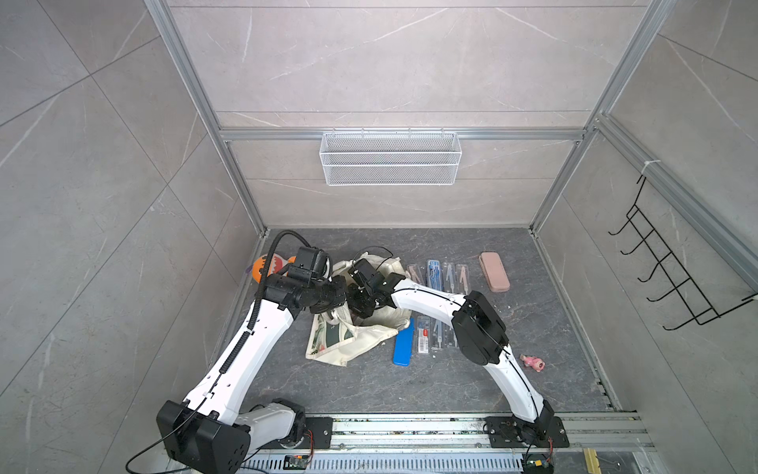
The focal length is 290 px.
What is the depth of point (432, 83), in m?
0.830
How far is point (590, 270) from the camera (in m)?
0.982
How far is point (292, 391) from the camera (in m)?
0.820
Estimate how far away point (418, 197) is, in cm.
115.8
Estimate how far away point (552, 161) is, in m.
1.032
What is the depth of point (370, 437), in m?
0.750
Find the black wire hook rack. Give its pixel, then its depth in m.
(635, 218), 0.782 m
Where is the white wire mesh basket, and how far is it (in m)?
(341, 165), 1.008 m
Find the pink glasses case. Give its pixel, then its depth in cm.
(498, 279), 104.4 cm
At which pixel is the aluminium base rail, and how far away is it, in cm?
(587, 433), 76.4 cm
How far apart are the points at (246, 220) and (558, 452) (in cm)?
126.8
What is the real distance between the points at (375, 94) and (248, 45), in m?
0.353
